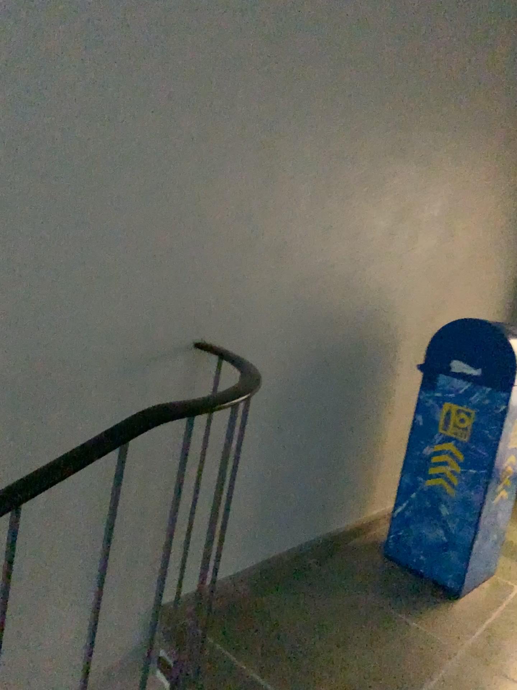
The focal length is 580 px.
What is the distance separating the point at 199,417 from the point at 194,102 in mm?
830

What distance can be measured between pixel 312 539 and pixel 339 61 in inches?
72.2

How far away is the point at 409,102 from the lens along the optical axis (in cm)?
221

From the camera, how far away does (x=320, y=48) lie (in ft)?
5.80

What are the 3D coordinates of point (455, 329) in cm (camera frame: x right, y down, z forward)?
(80, -3, 232)

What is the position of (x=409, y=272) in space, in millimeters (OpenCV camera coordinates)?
(668, -287, 2539)

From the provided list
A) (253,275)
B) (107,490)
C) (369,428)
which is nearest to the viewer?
(107,490)

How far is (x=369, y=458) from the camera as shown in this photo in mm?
2688

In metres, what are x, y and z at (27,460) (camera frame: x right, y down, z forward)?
(-0.53, 0.28, 1.31)

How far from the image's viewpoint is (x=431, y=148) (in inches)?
95.0

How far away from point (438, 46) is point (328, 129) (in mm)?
801

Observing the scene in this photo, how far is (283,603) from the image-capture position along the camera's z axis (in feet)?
6.61

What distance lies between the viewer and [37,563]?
1418 millimetres

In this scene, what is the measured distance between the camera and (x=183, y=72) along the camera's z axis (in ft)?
4.60

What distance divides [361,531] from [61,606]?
1.55 metres

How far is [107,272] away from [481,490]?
1.72 metres

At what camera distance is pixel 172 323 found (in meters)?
1.57

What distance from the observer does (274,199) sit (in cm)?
177

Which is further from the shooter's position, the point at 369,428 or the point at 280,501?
the point at 369,428

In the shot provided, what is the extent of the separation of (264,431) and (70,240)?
100 centimetres

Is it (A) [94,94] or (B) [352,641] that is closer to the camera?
(A) [94,94]

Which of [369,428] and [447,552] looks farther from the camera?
[369,428]

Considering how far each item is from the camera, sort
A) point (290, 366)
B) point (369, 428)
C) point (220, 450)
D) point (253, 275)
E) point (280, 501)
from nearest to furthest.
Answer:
point (220, 450)
point (253, 275)
point (290, 366)
point (280, 501)
point (369, 428)
